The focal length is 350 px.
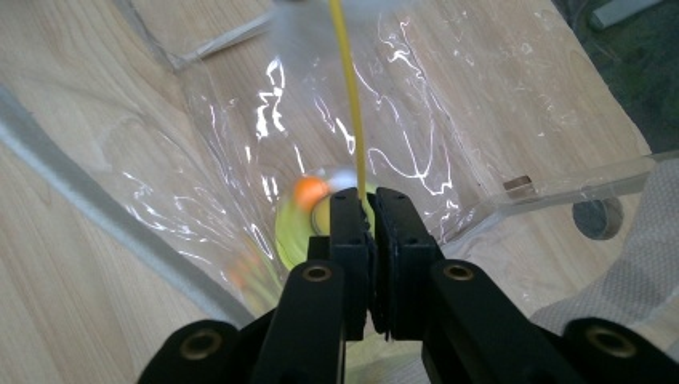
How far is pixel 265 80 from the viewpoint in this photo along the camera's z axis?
291 mm

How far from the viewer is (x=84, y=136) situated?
0.880ft

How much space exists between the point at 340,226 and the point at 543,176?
0.286m

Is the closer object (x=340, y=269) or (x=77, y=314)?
(x=340, y=269)

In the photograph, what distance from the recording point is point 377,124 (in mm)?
297

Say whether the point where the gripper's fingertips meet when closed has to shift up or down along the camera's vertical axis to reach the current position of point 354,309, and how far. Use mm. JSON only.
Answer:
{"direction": "down", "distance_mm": 20}

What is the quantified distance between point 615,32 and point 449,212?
1294mm

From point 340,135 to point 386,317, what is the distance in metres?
0.224

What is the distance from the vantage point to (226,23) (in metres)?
0.294

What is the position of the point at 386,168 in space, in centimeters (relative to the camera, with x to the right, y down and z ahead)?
(4.0, -1.9, 29.3)

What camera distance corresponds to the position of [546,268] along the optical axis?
0.298m

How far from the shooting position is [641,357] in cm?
5.1

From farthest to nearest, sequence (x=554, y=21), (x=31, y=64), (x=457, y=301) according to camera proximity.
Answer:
(x=554, y=21) → (x=31, y=64) → (x=457, y=301)

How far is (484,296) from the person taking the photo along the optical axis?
0.206 ft

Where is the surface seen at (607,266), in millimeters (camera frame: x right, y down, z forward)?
(237, 66, 305)

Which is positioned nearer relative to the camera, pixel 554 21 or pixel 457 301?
pixel 457 301

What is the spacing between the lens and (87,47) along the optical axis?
27.8cm

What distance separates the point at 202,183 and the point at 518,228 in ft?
0.873

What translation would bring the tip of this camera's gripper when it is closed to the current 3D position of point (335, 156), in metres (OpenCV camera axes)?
(-0.012, -0.036, 0.177)

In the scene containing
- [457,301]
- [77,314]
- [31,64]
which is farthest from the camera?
[31,64]

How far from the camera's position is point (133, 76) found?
0.916ft

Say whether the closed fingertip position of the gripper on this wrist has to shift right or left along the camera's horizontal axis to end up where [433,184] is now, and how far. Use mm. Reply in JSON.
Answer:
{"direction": "right", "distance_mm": 71}

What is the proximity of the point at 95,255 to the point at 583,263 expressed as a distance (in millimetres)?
398

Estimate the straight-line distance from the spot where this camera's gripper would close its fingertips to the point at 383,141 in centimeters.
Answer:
19.2

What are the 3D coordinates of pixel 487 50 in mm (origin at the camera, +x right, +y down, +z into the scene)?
(138, -131, 320)

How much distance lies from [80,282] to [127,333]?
0.051m

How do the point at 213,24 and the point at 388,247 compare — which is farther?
the point at 213,24
